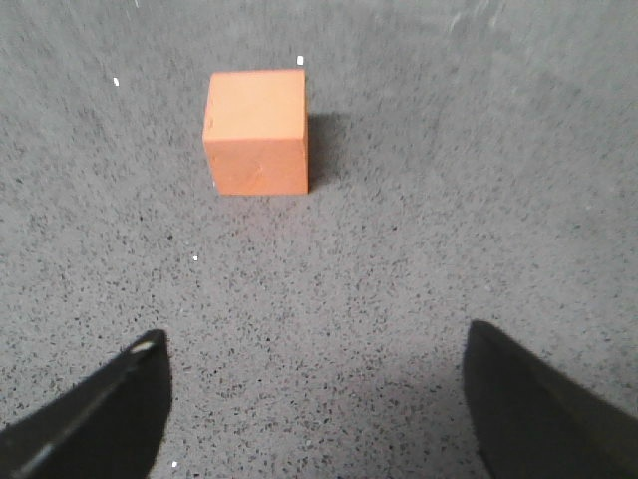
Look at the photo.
width across the orange cube: 63 mm.
